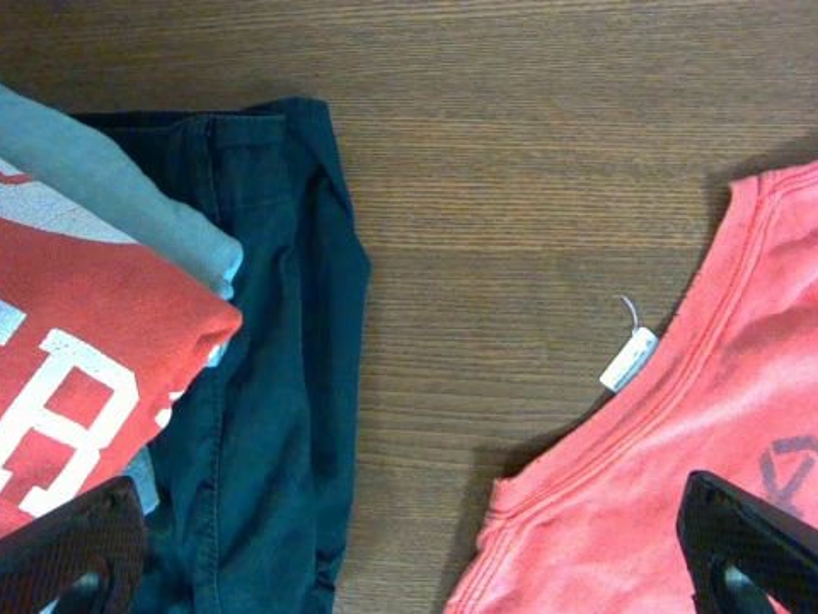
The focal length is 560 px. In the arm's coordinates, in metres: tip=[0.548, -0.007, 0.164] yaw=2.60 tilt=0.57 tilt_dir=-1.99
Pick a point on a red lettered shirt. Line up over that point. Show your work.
Red lettered shirt: at (45, 331)
Going straight down, the gripper lands at: (442, 421)
Error right in the picture ≈ -0.115 m
Error up in the picture ≈ 0.034 m
Picture right, in the arm's axes = (cos(yaw), sin(yaw)) = (cos(2.60), sin(2.60)) = (-0.857, 0.516)
Picture up, in the arm's axes = (-sin(yaw), cos(yaw)) = (-0.516, -0.857)
Move = error right * picture right + error up * picture up = -0.115 * (-0.857, 0.516) + 0.034 * (-0.516, -0.857) = (0.081, -0.088) m
New position = tip + move = (0.548, -0.007) + (0.081, -0.088) = (0.629, -0.095) m
Distance to move = sqrt(0.081^2 + (-0.088)^2) = 0.120 m
Already lined up (within 0.02 m)? 0.120 >= 0.02, so no
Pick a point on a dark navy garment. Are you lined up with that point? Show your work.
Dark navy garment: at (253, 449)
Going straight down, the gripper lands at: (442, 421)
Error right in the picture ≈ -0.075 m
Error up in the picture ≈ -0.009 m
Picture right, in the arm's axes = (cos(yaw), sin(yaw)) = (cos(2.60), sin(2.60)) = (-0.857, 0.516)
Picture up, in the arm's axes = (-sin(yaw), cos(yaw)) = (-0.516, -0.857)
Move = error right * picture right + error up * picture up = -0.075 * (-0.857, 0.516) + (-0.009) * (-0.516, -0.857) = (0.069, -0.031) m
New position = tip + move = (0.548, -0.007) + (0.069, -0.031) = (0.617, -0.038) m
Distance to move = sqrt(0.069^2 + (-0.031)^2) = 0.076 m
Lined up (within 0.02 m)? 0.076 >= 0.02, so no
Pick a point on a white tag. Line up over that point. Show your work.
White tag: at (636, 352)
Going straight down, the gripper lands at: (442, 421)
Error right in the picture ≈ 0.089 m
Error up in the picture ≈ 0.033 m
Picture right, in the arm's axes = (cos(yaw), sin(yaw)) = (cos(2.60), sin(2.60)) = (-0.857, 0.516)
Picture up, in the arm's axes = (-sin(yaw), cos(yaw)) = (-0.516, -0.857)
Move = error right * picture right + error up * picture up = 0.089 * (-0.857, 0.516) + 0.033 * (-0.516, -0.857) = (-0.093, 0.018) m
New position = tip + move = (0.548, -0.007) + (-0.093, 0.018) = (0.455, 0.011) m
Distance to move = sqrt((-0.093)^2 + 0.018^2) = 0.095 m
Already lined up (within 0.02 m)? 0.095 >= 0.02, so no
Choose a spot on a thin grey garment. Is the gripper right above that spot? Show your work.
Thin grey garment: at (36, 137)
Going straight down, the gripper lands at: (442, 421)
Error right in the picture ≈ -0.146 m
Error up in the picture ≈ 0.107 m
Picture right, in the arm's axes = (cos(yaw), sin(yaw)) = (cos(2.60), sin(2.60)) = (-0.857, 0.516)
Picture up, in the arm's axes = (-sin(yaw), cos(yaw)) = (-0.516, -0.857)
Move = error right * picture right + error up * picture up = -0.146 * (-0.857, 0.516) + 0.107 * (-0.516, -0.857) = (0.070, -0.167) m
New position = tip + move = (0.548, -0.007) + (0.070, -0.167) = (0.618, -0.174) m
Distance to move = sqrt(0.070^2 + (-0.167)^2) = 0.181 m
Lined up (within 0.02 m)? 0.181 >= 0.02, so no
